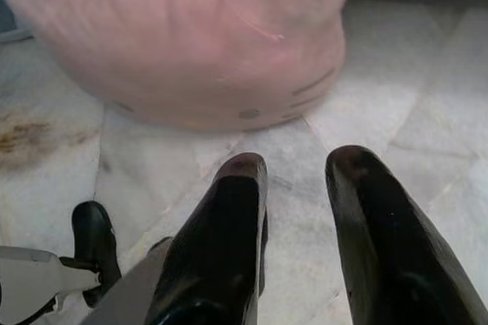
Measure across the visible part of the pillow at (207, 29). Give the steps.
Actual size ≈ 38.1 cm
Edges: (30, 26), (343, 33)
Size in the image = √((343 - 30)² + (33 - 26)²) = 313 px
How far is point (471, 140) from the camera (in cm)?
60.3
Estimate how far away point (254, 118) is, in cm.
55.2
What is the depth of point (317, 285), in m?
0.60
